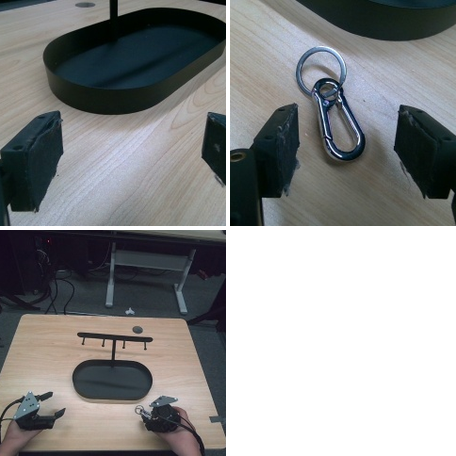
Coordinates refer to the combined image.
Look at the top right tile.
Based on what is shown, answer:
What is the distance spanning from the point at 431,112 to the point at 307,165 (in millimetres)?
80

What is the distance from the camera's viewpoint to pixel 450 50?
0.14 metres

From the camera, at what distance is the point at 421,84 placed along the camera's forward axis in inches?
5.18

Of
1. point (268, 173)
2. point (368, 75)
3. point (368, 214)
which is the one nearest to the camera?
point (268, 173)

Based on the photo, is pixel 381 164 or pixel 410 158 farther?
pixel 381 164

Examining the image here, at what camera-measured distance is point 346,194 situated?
4.32 inches

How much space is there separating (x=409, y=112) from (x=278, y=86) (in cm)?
7.7

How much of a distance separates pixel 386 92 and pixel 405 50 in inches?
1.31

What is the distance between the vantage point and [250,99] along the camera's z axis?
0.12 m

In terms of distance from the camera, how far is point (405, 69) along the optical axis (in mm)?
133

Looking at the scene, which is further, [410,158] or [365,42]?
[365,42]

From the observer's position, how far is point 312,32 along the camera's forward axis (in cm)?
13.3

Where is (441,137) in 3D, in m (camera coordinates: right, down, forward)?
(0.032, 0.008, 0.068)

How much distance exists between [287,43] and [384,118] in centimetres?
7.6

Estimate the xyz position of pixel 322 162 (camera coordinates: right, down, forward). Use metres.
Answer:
(-0.011, 0.027, 0.113)

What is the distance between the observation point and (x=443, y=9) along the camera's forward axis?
11.3 cm

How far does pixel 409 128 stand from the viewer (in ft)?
0.27
